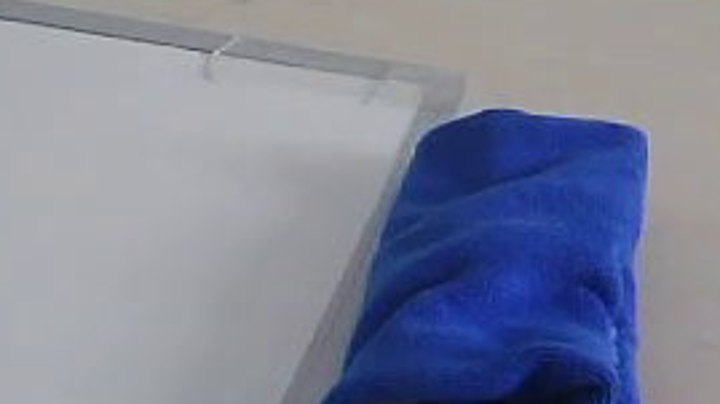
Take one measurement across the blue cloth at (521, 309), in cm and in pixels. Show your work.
True size ~ 8.2 cm
Opposite edges: (365, 292), (636, 323)
Size in pixels = sqrt((636 - 365)**2 + (323 - 292)**2) = 273 px
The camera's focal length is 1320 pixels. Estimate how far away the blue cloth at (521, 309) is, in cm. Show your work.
Distance from the camera = focal length * true size / size in pixels = 1320 * 8.2 / 273 = 39.6 cm
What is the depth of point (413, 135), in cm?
49.6
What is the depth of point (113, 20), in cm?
55.4
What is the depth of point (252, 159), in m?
0.477
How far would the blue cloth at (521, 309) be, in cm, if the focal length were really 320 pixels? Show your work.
Distance from the camera = focal length * true size / size in pixels = 320 * 8.2 / 273 = 9.6 cm
